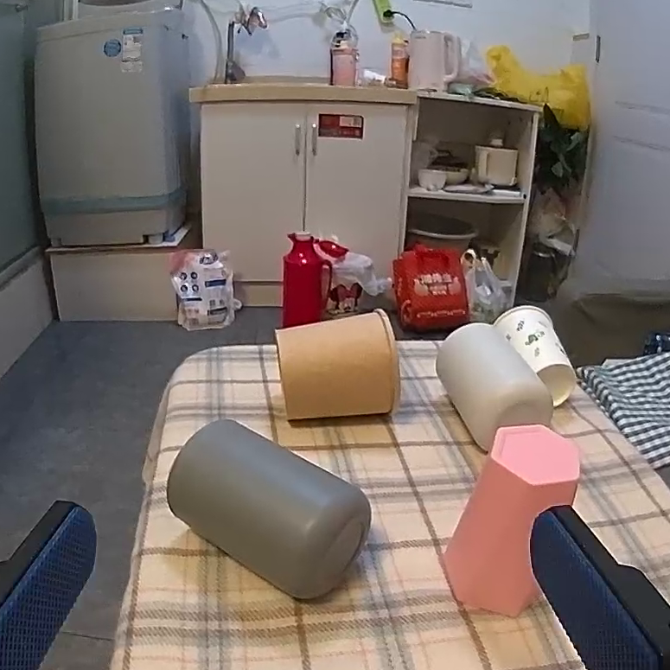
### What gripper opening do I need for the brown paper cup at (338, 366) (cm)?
approx. 9.0 centimeters

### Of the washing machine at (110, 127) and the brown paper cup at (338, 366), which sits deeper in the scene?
the washing machine

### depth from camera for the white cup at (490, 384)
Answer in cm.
approx. 38.6 centimeters

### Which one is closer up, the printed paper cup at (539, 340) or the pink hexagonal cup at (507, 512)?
the pink hexagonal cup

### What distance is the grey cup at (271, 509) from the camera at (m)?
approx. 0.265 meters

